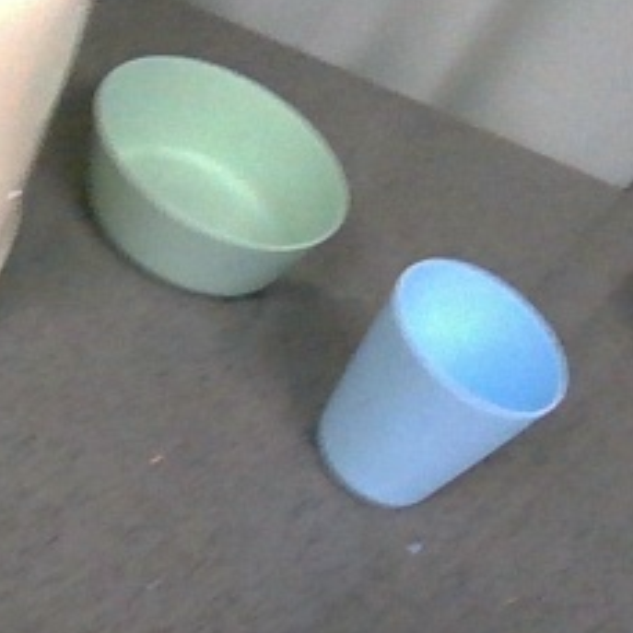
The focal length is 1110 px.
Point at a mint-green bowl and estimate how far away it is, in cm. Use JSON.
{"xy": [216, 186], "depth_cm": 52.4}
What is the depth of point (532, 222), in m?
0.657
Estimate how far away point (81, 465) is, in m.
0.399
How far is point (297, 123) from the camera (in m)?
0.513
